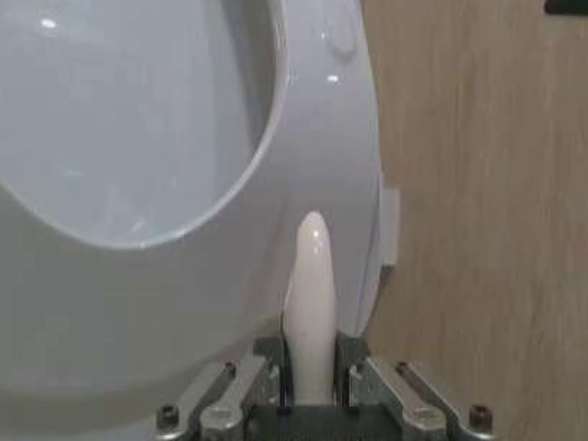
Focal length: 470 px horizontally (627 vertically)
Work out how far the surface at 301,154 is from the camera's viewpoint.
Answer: The distance between the lens and the surface at 301,154 is 30.6 cm.
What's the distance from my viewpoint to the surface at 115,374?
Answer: The distance from the camera to the surface at 115,374 is 26.8 cm.
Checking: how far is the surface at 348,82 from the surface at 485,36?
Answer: The distance separating the surface at 348,82 and the surface at 485,36 is roughly 39.5 cm.
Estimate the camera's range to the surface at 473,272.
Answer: The surface at 473,272 has a depth from the camera of 63.3 cm.
